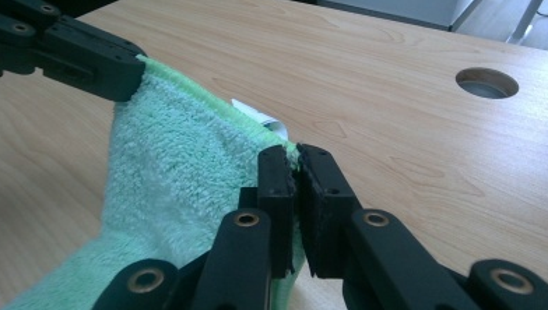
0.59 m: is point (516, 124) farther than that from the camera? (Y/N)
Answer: N
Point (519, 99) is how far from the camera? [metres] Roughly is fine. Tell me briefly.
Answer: 0.26 m, roughly.
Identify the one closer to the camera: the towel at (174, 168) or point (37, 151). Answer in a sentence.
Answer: The towel at (174, 168) sits closer.
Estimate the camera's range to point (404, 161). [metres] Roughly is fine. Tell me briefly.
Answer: 0.22 m, roughly.
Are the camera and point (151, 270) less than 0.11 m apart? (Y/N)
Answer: Y
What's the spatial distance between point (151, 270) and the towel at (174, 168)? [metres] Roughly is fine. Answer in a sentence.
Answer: I get 0.06 m.
